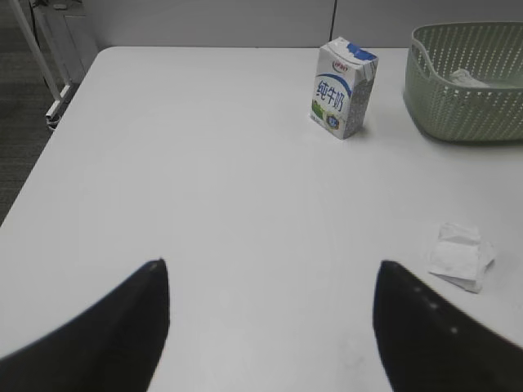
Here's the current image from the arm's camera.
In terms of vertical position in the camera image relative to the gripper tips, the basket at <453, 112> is further up.
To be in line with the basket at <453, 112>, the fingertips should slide 214 mm to the right.
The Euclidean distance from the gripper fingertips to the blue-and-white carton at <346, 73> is 390 mm.
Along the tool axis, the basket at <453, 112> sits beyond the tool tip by 368 mm.
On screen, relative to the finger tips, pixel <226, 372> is lower.
